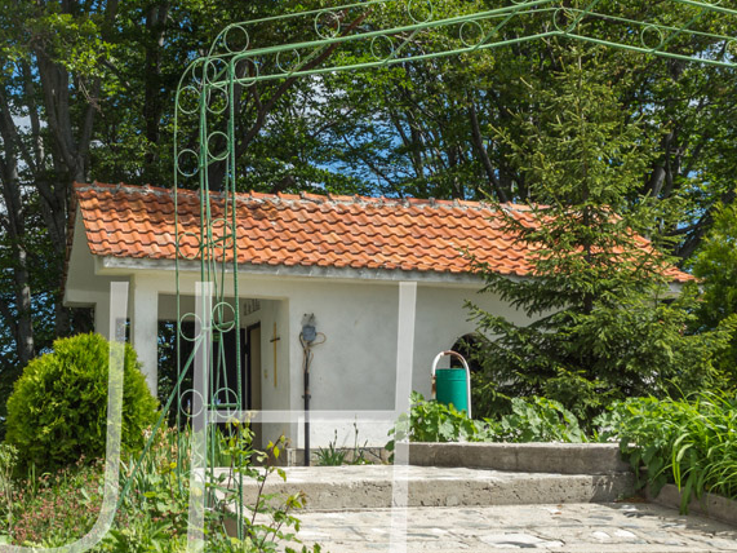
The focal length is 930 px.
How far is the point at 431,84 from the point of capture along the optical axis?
20.4m

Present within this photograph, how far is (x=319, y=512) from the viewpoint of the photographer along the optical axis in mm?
7166

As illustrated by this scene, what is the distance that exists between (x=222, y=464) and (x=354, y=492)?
1.05 m

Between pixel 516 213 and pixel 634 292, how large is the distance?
3651 mm

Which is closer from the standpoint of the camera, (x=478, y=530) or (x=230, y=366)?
(x=478, y=530)

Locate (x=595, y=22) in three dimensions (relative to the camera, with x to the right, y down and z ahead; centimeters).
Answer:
(464, -518, 1878)

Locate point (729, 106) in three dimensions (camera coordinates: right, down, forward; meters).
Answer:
(7.96, -3.74, 20.13)

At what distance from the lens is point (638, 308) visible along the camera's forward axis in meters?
10.9

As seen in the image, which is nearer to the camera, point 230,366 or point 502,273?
point 502,273

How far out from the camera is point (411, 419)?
386 inches

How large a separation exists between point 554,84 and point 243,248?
948 centimetres

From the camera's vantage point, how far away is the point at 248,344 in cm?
1517

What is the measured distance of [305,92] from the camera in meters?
22.5

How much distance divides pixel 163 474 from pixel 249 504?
62 centimetres

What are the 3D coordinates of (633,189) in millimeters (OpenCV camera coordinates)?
(3492, -1149, 12144)

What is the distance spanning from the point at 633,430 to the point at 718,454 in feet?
3.48

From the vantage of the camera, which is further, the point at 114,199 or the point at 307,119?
the point at 307,119

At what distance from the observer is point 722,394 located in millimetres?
10348

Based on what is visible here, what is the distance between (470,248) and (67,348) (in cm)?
672

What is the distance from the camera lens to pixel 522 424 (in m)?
9.23

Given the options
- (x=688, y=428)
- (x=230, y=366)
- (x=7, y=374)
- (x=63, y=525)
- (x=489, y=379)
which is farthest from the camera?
(x=7, y=374)

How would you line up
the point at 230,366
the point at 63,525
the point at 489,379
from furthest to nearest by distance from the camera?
the point at 230,366
the point at 489,379
the point at 63,525

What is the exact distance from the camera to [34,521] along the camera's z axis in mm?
5998
